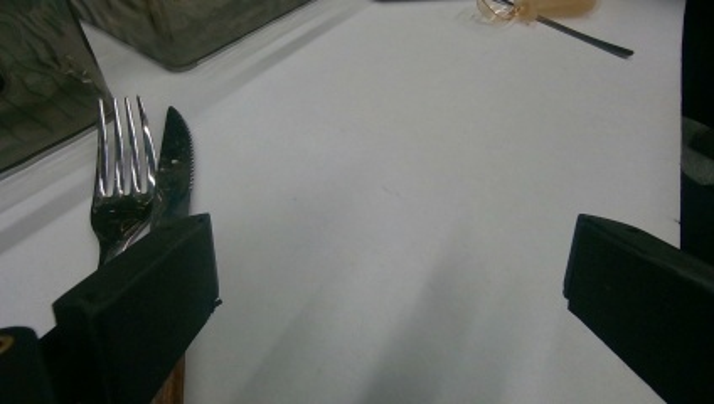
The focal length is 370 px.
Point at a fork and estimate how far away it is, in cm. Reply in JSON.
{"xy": [120, 214], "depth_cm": 14.4}
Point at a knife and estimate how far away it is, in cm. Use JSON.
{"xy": [174, 174], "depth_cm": 15.8}
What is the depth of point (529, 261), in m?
0.161
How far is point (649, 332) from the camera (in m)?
0.065
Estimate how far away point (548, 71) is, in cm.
25.7
